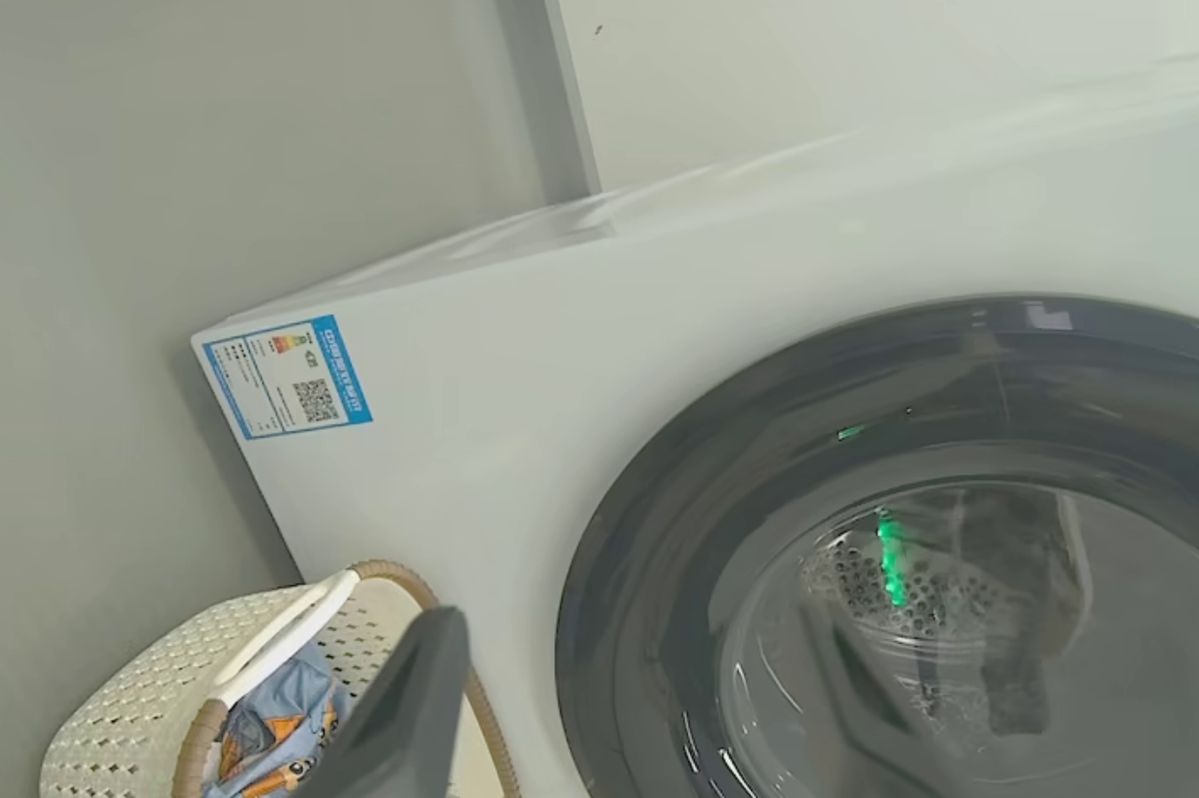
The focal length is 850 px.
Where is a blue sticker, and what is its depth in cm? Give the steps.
Pixel: (281, 369)
Edge pixels: (274, 326), (298, 430)
Apparent span = √((298 - 274)² + (430 - 326)²) = 107 px
Real span ≈ 6.4 cm
Distance from the camera = focal length · real span / apparent span = 850 · 6.4 / 107 = 50.8 cm
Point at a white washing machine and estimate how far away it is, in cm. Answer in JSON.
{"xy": [1160, 377], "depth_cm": 34.2}
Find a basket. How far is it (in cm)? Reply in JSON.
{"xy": [131, 746], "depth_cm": 39.7}
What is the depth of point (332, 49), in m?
0.71
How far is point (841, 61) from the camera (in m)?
0.81
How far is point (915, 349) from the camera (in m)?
0.36
